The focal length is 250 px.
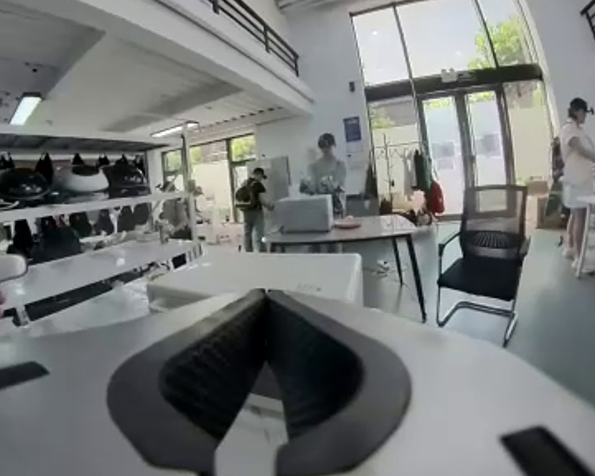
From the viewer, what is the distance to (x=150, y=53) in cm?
190.8

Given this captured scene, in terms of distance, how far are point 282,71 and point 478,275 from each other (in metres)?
3.386

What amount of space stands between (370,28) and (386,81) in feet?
3.988

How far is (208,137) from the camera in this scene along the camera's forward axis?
5.580 m

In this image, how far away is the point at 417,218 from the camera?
14.374ft

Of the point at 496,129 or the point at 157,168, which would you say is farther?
the point at 157,168

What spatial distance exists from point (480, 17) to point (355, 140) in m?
3.579

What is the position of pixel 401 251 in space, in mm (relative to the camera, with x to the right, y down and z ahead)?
(1489, 227, 3591)

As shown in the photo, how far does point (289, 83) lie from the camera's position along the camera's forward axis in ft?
11.119

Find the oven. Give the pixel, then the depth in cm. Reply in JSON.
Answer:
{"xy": [254, 274], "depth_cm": 54.0}

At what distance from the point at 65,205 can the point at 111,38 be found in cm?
145.1

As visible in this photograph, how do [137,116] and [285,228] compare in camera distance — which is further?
[137,116]

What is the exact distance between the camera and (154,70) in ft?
7.449

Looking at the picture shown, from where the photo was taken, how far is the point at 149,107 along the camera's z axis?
11.202 feet

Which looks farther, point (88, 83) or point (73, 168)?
point (88, 83)

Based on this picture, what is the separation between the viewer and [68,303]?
1.627 m

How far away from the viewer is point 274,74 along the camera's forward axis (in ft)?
9.792

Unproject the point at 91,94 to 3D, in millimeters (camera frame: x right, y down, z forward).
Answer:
(-2776, -1773, 2304)
